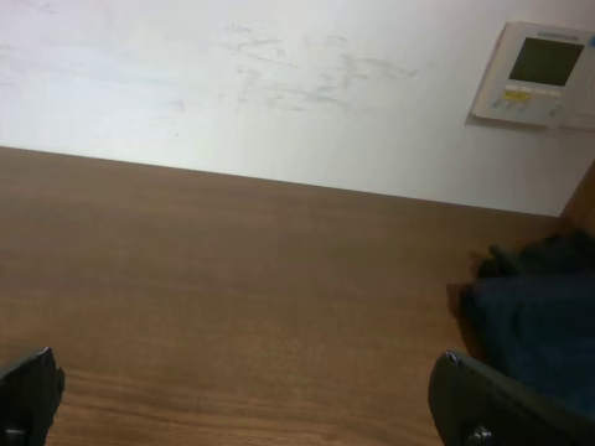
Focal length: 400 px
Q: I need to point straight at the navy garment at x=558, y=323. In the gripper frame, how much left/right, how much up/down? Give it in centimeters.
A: 28.4 right; 16.4 down
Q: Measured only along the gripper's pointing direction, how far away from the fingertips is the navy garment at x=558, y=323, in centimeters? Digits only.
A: 22.1
